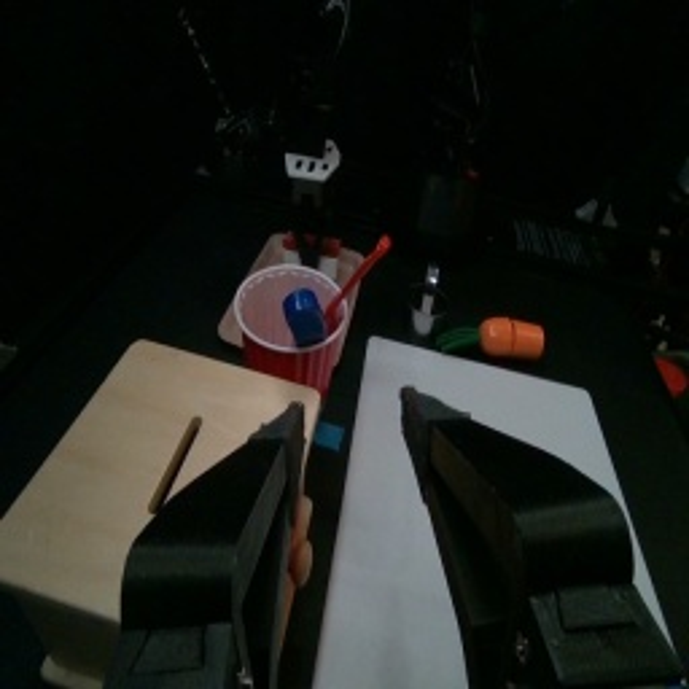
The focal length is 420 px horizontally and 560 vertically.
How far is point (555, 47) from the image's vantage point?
0.74m

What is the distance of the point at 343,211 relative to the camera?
2.493 feet

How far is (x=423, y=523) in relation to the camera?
38.1 cm

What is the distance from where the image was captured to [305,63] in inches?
18.10

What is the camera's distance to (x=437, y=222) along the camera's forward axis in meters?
0.60

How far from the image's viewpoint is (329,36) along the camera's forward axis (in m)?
0.45

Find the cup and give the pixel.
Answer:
(283, 361)
